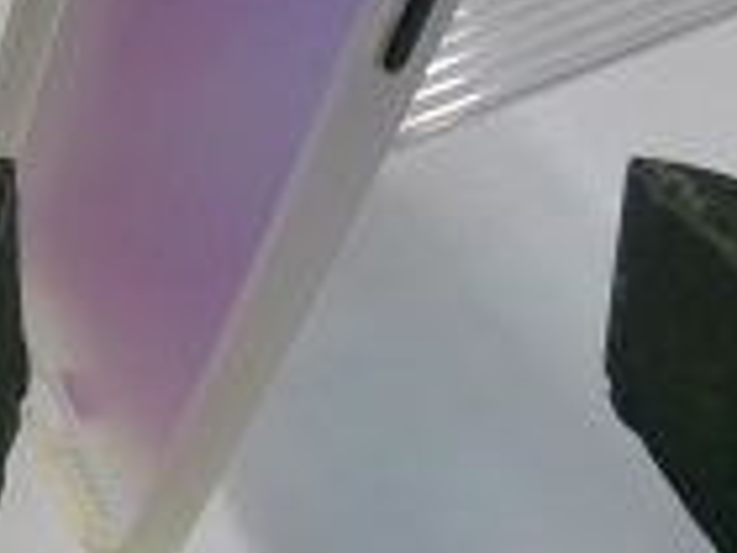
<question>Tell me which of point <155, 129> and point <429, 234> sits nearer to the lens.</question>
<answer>Point <155, 129>.</answer>
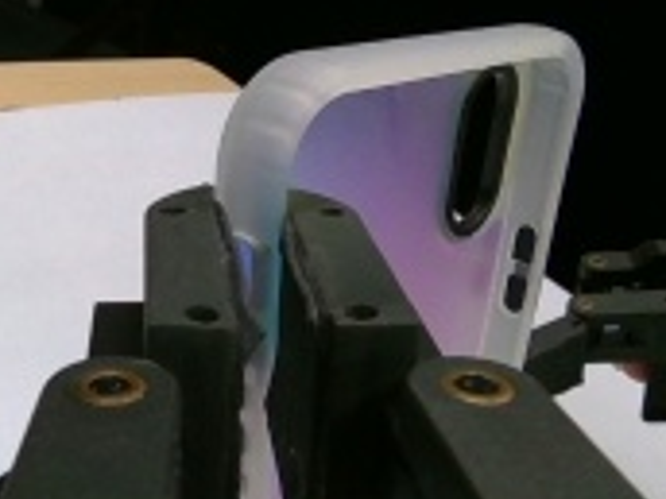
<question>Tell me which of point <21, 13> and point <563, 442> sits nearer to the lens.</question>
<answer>Point <563, 442>.</answer>
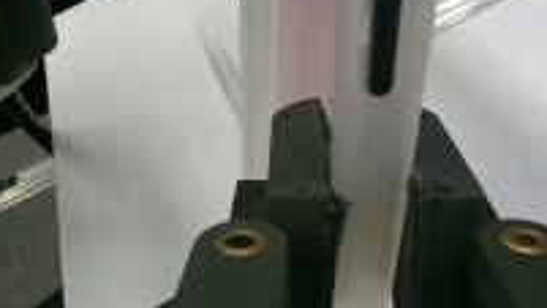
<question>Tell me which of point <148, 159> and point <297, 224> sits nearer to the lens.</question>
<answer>Point <297, 224>.</answer>
